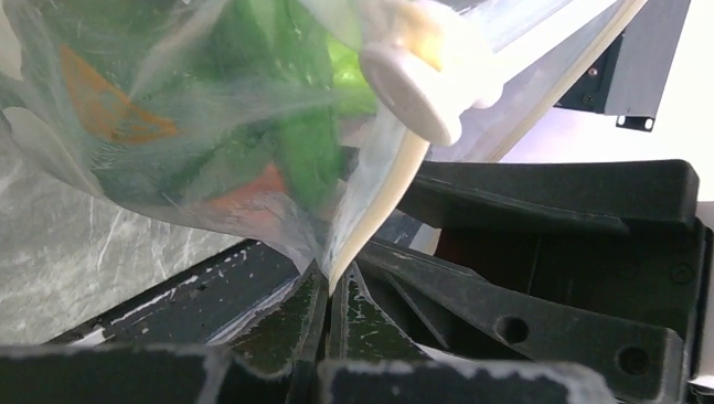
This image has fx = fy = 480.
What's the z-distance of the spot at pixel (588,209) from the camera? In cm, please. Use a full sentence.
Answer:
The estimated depth of the spot at pixel (588,209) from the camera is 15.0 centimetres.
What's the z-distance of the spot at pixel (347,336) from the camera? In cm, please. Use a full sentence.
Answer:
The estimated depth of the spot at pixel (347,336) from the camera is 8.3 centimetres.
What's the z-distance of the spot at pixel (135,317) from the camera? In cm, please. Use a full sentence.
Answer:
The estimated depth of the spot at pixel (135,317) from the camera is 31.8 centimetres.
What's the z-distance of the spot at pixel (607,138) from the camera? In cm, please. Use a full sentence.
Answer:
The estimated depth of the spot at pixel (607,138) from the camera is 71.9 centimetres.
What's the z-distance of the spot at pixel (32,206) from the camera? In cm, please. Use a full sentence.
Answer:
The estimated depth of the spot at pixel (32,206) from the camera is 24.5 centimetres.
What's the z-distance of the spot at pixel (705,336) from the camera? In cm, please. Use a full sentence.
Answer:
The estimated depth of the spot at pixel (705,336) from the camera is 13.7 centimetres.
